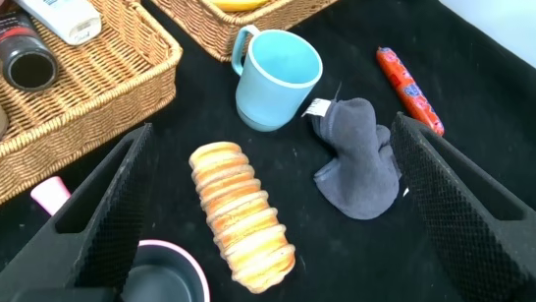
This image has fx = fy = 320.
width across the cup at 270,86: 3.1 inches
the cup at 270,86 len: 4.4 inches
the striped bread roll at 257,251 grip opening: 2.2 inches
length of the striped bread roll at 257,251: 5.5 inches
